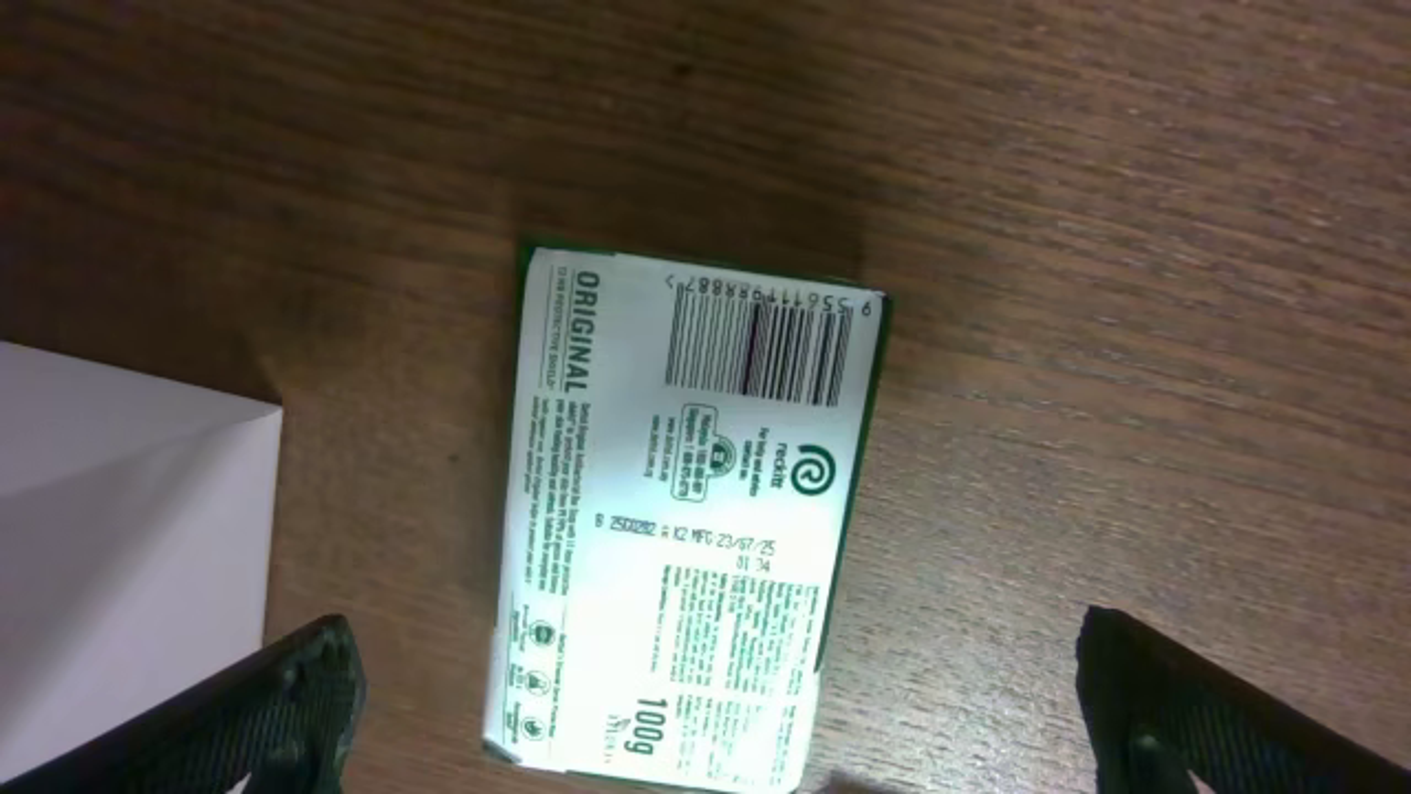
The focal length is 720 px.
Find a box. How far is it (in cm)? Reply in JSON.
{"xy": [697, 373], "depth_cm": 10.5}
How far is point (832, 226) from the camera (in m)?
0.13
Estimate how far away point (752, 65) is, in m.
0.12
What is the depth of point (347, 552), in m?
0.14
